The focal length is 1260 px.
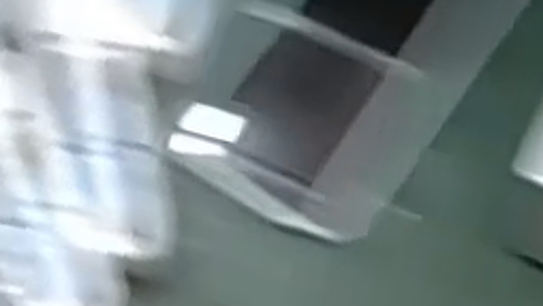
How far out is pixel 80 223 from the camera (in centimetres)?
42.9

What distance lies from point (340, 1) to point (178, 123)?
0.085 m

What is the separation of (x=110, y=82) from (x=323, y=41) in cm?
8.5

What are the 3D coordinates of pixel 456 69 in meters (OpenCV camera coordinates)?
(0.069, -0.031, 0.473)

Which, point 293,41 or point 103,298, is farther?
point 293,41

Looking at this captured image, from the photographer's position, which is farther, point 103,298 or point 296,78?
point 296,78

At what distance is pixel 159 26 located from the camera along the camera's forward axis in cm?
45.7

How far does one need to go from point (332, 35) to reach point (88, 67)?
95 mm

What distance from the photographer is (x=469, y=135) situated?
0.465 meters

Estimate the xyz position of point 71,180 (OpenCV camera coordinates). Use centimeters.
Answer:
(-6.8, 0.9, 43.3)

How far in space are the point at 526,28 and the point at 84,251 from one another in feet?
0.612

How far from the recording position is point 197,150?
448 millimetres

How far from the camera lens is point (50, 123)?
1.440ft

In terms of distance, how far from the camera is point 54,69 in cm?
44.5

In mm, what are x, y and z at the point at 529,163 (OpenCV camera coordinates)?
(78, 3, 383)

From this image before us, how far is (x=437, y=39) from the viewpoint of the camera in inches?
18.82

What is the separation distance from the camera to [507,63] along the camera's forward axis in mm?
474

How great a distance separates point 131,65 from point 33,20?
0.127 feet

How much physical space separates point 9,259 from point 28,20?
8.7 cm

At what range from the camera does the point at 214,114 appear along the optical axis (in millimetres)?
457
